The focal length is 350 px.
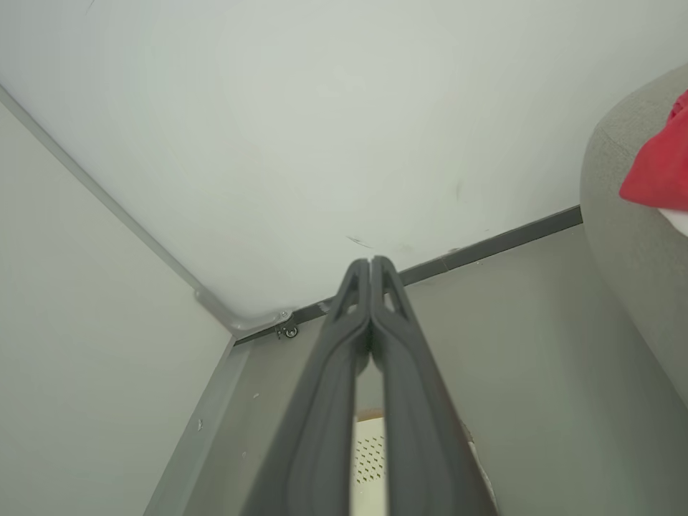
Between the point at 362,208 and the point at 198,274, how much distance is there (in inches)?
21.41

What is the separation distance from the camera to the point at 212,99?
75.5cm

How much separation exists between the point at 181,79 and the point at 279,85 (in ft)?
0.675

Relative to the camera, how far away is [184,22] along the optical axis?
0.679 metres

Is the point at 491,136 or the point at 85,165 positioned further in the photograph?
the point at 85,165

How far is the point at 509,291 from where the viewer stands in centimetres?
74.0

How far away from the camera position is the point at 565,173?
711mm

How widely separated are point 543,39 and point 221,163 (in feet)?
2.207

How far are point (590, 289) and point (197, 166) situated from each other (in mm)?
871

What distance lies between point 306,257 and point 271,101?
38.2cm

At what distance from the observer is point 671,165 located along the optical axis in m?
0.232

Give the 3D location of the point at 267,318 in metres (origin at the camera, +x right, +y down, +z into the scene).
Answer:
(-0.232, 0.185, 1.072)

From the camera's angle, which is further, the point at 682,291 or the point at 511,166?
the point at 511,166

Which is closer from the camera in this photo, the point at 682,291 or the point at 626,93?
the point at 682,291

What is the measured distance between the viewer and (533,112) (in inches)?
25.91

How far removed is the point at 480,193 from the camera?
0.767m

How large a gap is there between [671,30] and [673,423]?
0.599 meters

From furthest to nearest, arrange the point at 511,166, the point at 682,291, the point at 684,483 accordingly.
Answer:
the point at 511,166 > the point at 684,483 > the point at 682,291

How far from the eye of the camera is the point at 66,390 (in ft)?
2.209

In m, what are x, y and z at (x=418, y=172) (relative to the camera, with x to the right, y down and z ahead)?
(0.159, -0.181, 0.763)

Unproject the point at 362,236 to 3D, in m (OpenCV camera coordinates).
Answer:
(0.047, -0.052, 0.882)

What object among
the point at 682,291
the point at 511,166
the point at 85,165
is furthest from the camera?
the point at 85,165

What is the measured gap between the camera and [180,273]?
1035 millimetres
